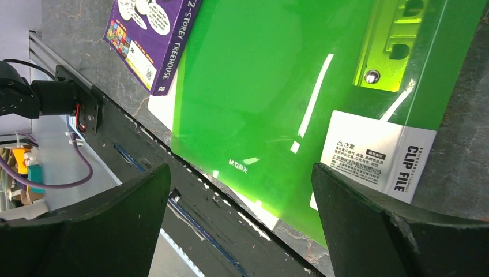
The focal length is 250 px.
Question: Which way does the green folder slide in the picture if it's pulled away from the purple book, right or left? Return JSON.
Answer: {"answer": "right"}

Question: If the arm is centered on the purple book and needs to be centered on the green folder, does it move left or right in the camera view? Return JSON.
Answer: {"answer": "right"}

